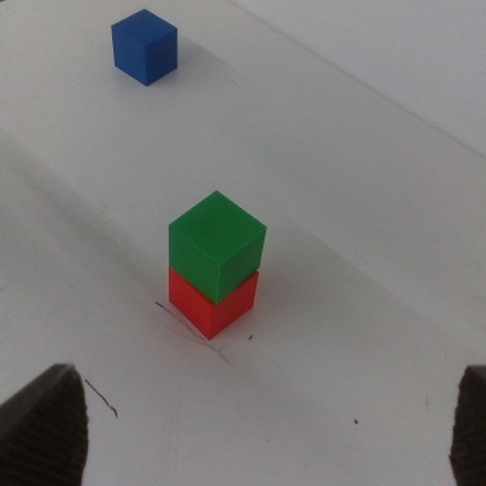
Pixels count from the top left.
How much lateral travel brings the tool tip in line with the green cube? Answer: The side-to-side move that centers the gripper on the green cube is 0.024 metres left.
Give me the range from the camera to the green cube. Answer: Along the camera's viewing axis, the green cube is 0.425 metres out.
